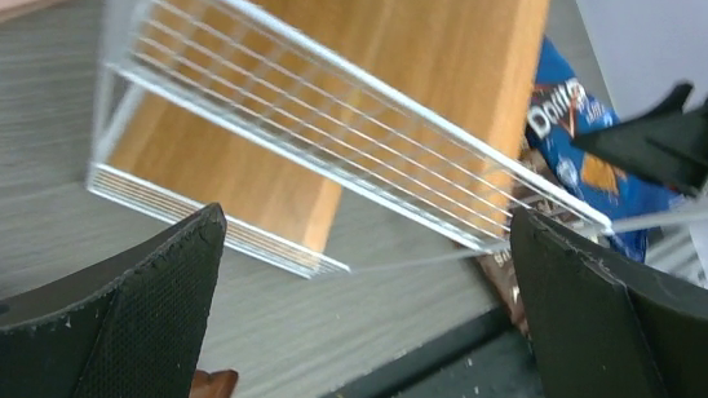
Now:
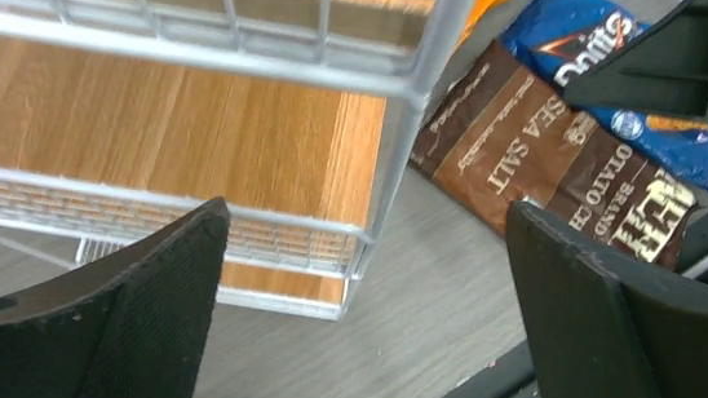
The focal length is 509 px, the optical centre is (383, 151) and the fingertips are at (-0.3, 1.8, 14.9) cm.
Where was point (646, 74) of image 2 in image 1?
[662, 146]
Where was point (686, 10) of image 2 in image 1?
out of view
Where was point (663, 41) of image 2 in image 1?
[683, 128]
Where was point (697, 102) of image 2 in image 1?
[692, 179]
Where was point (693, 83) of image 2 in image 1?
[692, 163]
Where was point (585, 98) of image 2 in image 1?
[615, 149]
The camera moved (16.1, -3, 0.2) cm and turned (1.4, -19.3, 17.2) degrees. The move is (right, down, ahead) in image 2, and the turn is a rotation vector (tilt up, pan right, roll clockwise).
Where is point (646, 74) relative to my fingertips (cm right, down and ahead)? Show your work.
Match in image 1: (662, 146)
Lens distortion: small
With the camera's turn undone = (662, 146) rotated by (-1.4, 19.3, -17.2) degrees = (926, 21)
Parallax in x = 926 − 646 = 280 px
Pixels from centre = 926 − 383 = 543 px
Depth = (focal length × move right − pixels from centre × move ahead) ÷ parallax = (509 × 16.1 − 543 × 0.2) ÷ 280 = (8194.9 − 108.6) ÷ 280 = 8086.3 ÷ 280 = 28.9 cm
Right of the camera ≈ 15.1 cm
Down from the camera ≈ -4.4 cm
From the fingertips = (right, down, depth) − fingertips = (15.1, -4.4, 28.9) − (-0.3, 1.8, 14.9) = (15.4, -6.2, 14.0) cm
Would the fingertips close on that exact spot? no
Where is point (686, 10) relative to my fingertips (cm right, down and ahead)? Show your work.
Match in image 1: out of view, so can't triangulate
Depth ≈ 27.1 cm
Right of the camera ≈ 16.4 cm
Down from the camera ≈ -7.6 cm
From the fingertips = (right, down, depth) − fingertips = (16.4, -7.6, 27.1) − (-0.3, 1.8, 14.9) = (16.7, -9.4, 12.2) cm
Would the fingertips close on that exact spot? no
